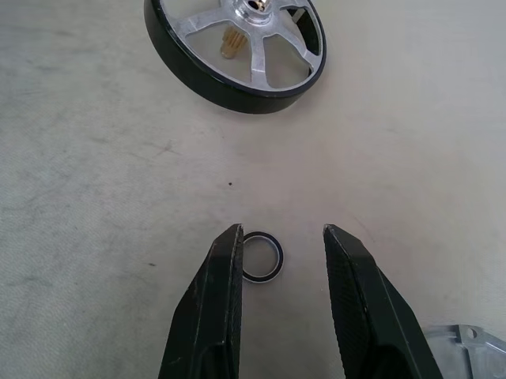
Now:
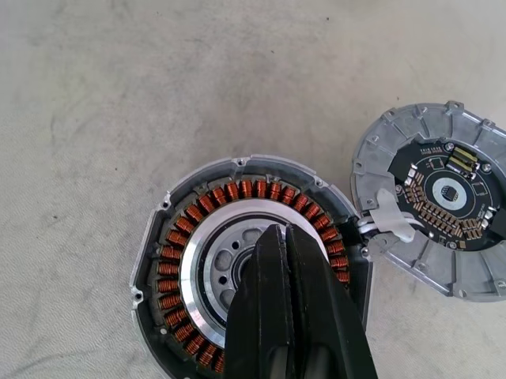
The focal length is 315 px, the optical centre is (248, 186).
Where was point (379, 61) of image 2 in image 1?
[338, 212]
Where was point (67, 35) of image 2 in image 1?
out of view
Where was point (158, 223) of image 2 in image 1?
moved
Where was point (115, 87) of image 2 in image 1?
out of view
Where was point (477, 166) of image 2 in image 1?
out of view
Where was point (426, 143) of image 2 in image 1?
out of view
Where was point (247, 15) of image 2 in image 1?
[120, 193]
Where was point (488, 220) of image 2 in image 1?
out of view
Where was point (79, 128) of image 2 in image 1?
out of view
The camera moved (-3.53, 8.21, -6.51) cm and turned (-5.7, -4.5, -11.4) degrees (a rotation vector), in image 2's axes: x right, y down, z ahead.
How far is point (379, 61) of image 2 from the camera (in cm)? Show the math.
In image 1: (338, 212)
Lens distortion: small
With the camera's turn undone = (338, 212) rotated by (5.7, 4.5, 11.4) degrees = (361, 201)
Parallax in y = 201 - 61 = 140 px
Pixels from centre = 201 - 186 = 15 px
Depth = (focal length × move down - pixels from centre × move ahead) / parallax = (315 × 8.21 - 15 × (-6.51)) / 140 = (2586.15 - (-97.65)) / 140 = 2683.8 / 140 = 19.2 cm
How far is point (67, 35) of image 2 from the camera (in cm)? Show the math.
In image 1: out of view, so can't triangulate
Estimated depth ≈ 15.7 cm
